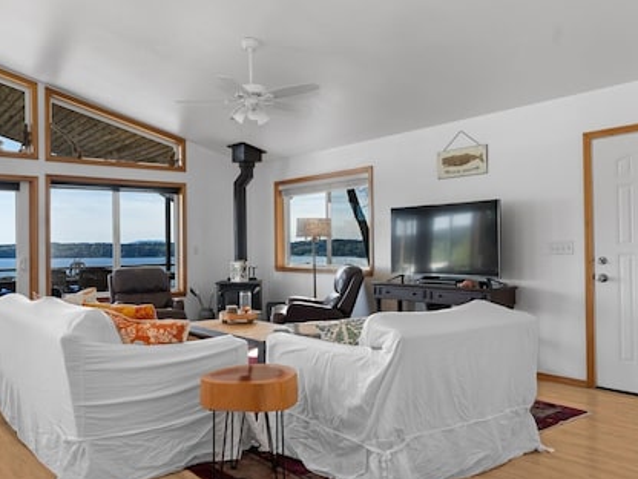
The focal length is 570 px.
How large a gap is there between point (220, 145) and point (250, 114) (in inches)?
133

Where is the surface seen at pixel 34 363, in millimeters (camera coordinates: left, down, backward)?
(1551, 673, -3016)

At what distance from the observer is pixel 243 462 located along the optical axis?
300 centimetres

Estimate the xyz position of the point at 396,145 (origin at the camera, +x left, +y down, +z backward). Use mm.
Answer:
(-824, -1012, -6247)

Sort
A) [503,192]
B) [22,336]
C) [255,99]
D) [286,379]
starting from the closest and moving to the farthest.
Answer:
1. [286,379]
2. [22,336]
3. [255,99]
4. [503,192]

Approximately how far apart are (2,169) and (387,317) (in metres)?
5.32

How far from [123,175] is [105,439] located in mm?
5044

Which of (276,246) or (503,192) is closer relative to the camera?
(503,192)

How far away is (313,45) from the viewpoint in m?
4.56

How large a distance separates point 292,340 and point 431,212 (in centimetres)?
291

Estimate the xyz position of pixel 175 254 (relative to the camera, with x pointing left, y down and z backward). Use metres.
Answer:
(1.97, 0.20, -7.72)

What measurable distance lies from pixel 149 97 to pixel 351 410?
480cm

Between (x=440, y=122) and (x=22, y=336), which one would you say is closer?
(x=22, y=336)

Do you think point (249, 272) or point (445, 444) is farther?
point (249, 272)

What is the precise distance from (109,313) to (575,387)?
370cm

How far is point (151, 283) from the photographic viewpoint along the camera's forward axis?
608 cm

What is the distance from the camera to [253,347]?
13.8ft

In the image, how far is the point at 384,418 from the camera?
253cm

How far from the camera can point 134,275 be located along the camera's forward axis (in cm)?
603

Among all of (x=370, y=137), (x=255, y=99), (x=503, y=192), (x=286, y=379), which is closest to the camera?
(x=286, y=379)

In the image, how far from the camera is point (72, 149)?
6814 mm

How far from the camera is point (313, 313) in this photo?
549 cm

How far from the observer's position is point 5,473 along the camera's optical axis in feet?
9.30
